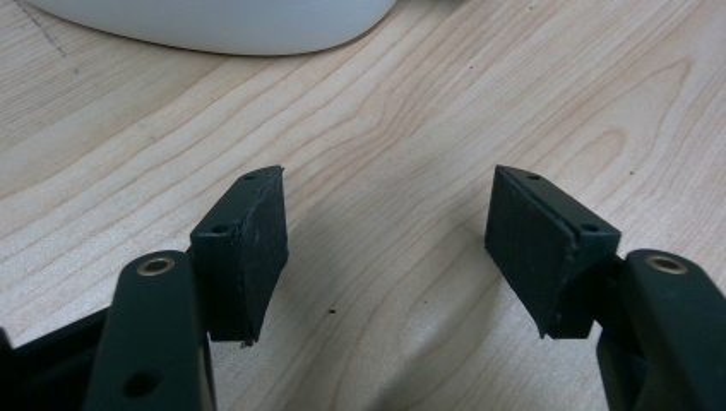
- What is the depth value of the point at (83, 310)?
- ~98 millimetres.
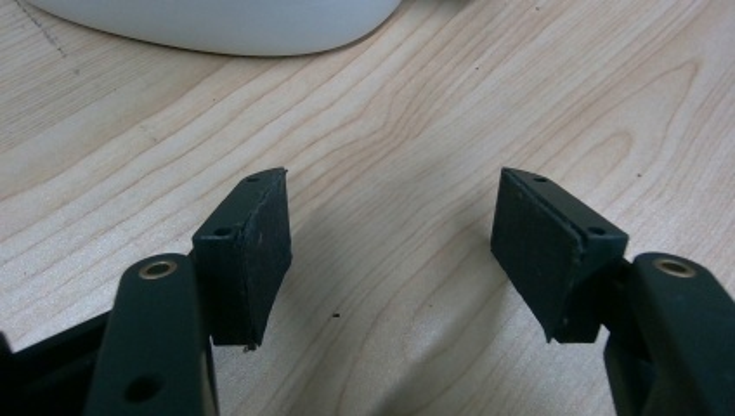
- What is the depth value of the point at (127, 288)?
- ~61 millimetres.
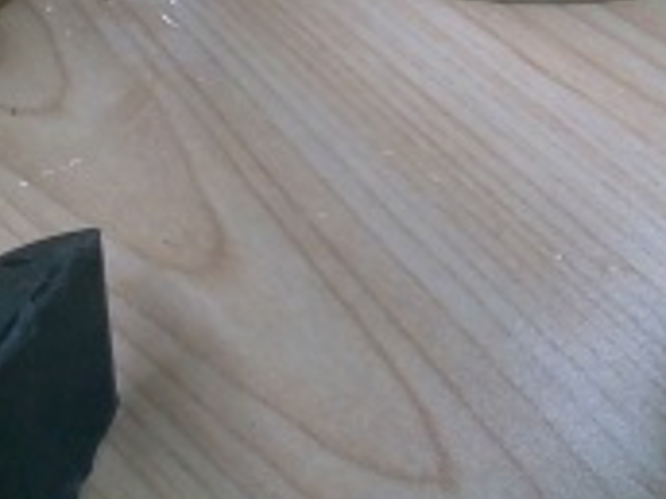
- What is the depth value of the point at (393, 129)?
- ~120 millimetres.
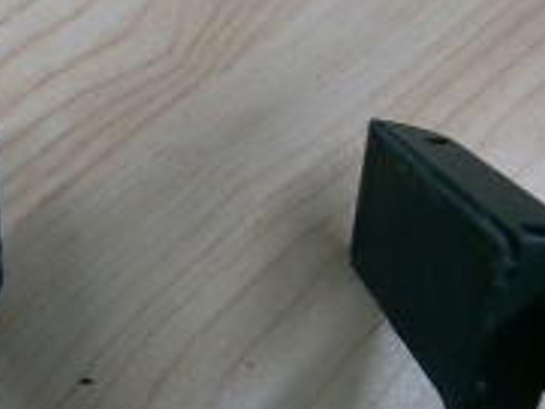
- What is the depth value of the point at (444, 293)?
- ~77 millimetres.
